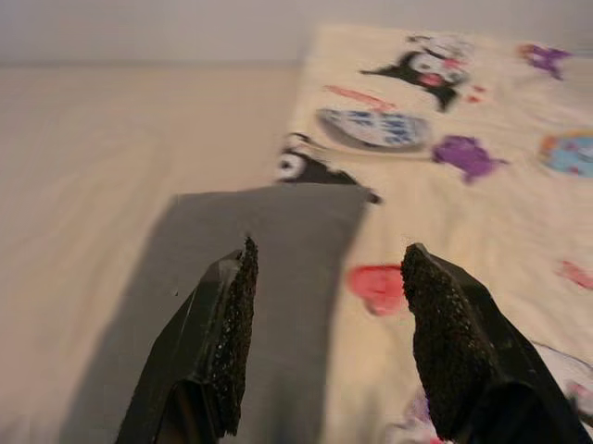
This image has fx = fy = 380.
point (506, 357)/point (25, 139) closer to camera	point (506, 357)
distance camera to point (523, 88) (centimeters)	75.0
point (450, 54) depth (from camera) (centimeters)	81.9
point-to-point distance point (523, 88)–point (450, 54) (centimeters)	16.9
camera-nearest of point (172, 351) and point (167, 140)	point (172, 351)
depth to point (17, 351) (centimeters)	46.4
